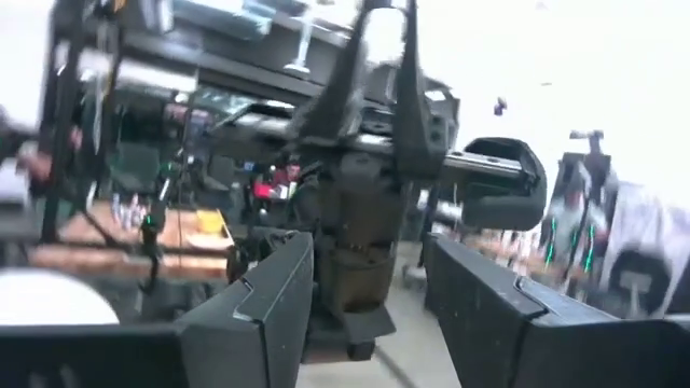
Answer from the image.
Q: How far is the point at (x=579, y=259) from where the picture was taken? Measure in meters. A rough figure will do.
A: 3.35 m
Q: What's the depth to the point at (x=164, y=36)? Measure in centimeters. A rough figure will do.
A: 364 cm
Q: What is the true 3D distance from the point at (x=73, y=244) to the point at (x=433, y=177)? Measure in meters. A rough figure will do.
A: 1.80 m
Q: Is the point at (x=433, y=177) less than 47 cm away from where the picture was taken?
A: yep
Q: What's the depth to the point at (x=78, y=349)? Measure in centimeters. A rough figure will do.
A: 3 cm
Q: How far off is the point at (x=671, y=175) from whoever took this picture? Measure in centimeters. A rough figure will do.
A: 301 cm
